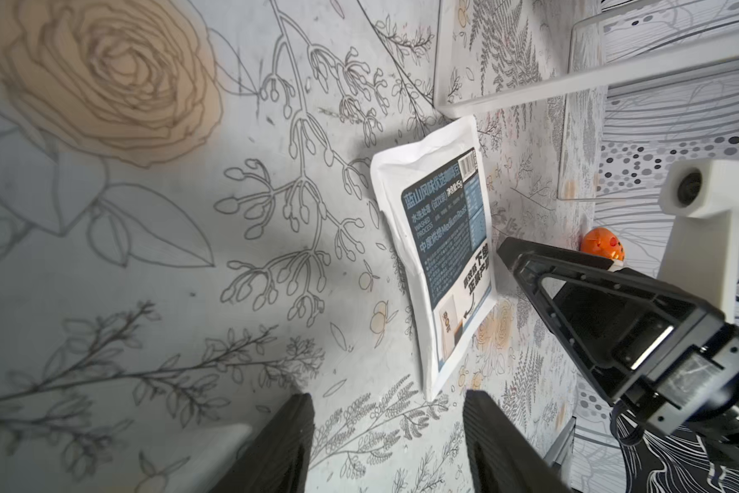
* **required lateral move for the bag at pixel (427, 177):** right
